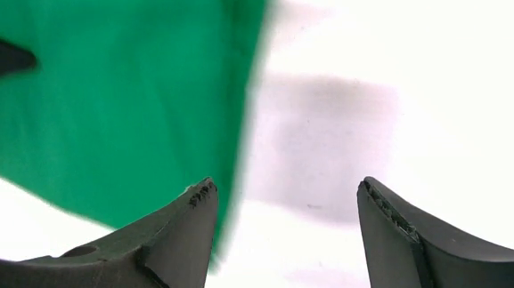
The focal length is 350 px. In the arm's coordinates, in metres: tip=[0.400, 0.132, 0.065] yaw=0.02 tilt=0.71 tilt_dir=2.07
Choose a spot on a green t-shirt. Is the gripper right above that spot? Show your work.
Green t-shirt: pixel (139, 28)
Where the gripper would land: (331, 142)
Offset right in the picture ≈ -0.133 m
Offset up in the picture ≈ 0.073 m
Picture right, in the arm's axes = (cos(yaw), sin(yaw)) = (cos(0.02), sin(0.02)) = (1.000, 0.020)
Picture up, in the arm's axes = (-sin(yaw), cos(yaw)) = (-0.020, 1.000)
Move = offset right × picture right + offset up × picture up = -0.133 × (1.000, 0.020) + 0.073 × (-0.020, 1.000) = (-0.134, 0.070) m
Target = tip + move = (0.400, 0.132) + (-0.134, 0.070) = (0.266, 0.202) m
Distance to move = √((-0.134)² + 0.070²) = 0.151 m
Lined up (within 0.02 m)? 0.151 ≥ 0.02, so no
